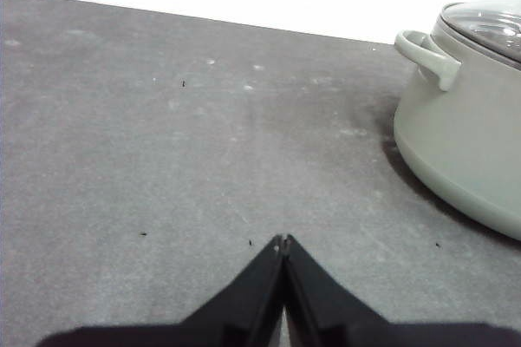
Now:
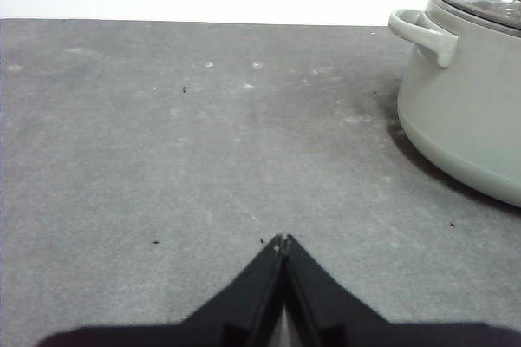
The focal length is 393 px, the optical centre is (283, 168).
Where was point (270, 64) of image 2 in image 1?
[271, 68]
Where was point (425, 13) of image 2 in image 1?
[430, 36]
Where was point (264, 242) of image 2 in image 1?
[255, 243]
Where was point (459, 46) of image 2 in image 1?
[462, 72]
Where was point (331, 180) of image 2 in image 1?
[323, 189]
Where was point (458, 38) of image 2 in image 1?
[460, 64]
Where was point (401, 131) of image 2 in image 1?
[395, 148]
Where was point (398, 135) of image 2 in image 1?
[391, 152]
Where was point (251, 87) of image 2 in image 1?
[251, 88]
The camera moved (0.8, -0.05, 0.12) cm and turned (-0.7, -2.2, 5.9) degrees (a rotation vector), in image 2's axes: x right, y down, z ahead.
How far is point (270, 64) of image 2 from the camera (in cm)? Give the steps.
Same point in image 1: (271, 68)
Lens distortion: small
With the camera's turn undone = (271, 68) rotated by (0.7, 2.2, -5.9) degrees = (276, 64)
Shift in x = 276 - 270 = 6 px, too small to triangulate
Estimated depth ≈ 54.9 cm
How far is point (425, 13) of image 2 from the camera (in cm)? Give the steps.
Same point in image 1: (430, 36)
Lens distortion: small
With the camera's turn undone = (430, 36) rotated by (0.7, 2.2, -5.9) degrees = (433, 13)
Shift in x = 433 - 425 = 8 px, too small to triangulate
Estimated depth ≈ 33.5 cm
